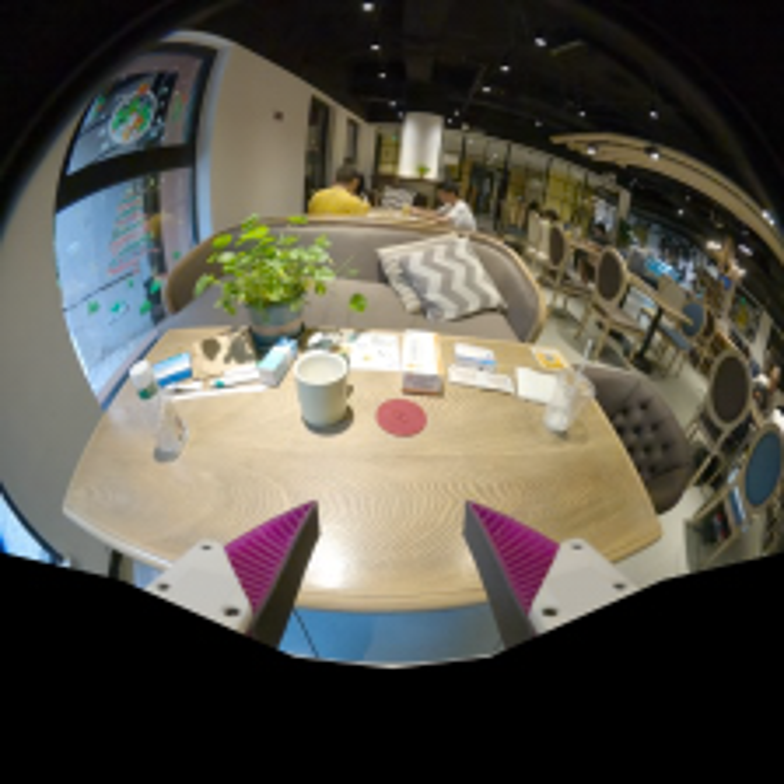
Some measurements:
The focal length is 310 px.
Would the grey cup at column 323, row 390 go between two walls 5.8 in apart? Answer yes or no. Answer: Yes.
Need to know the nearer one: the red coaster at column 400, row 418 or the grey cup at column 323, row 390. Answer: Should be the grey cup.
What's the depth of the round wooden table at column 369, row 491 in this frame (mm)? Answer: Somewhere near 417 mm.
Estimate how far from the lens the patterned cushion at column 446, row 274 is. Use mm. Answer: Depth: 1306 mm.
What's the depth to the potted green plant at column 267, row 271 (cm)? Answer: About 55.2 cm from the camera.
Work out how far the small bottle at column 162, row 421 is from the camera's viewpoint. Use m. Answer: It's about 0.374 m away.
